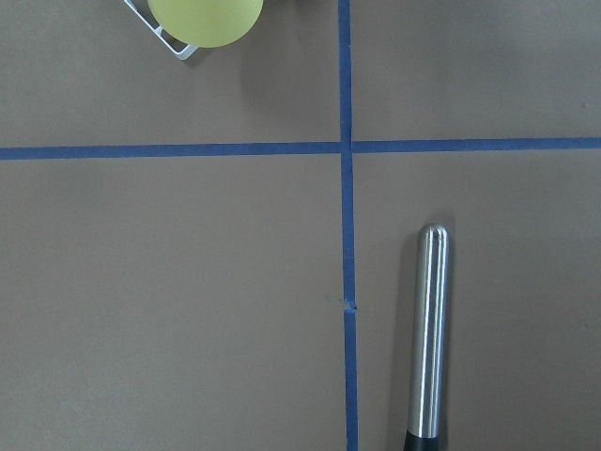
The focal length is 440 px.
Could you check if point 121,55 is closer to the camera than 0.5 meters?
yes
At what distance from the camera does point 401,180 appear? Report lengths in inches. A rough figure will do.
I'd say 15 inches.
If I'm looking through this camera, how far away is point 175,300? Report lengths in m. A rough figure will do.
Roughly 0.37 meters.
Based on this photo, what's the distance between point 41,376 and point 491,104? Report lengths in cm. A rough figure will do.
Just about 44 centimeters.
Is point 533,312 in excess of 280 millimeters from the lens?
yes
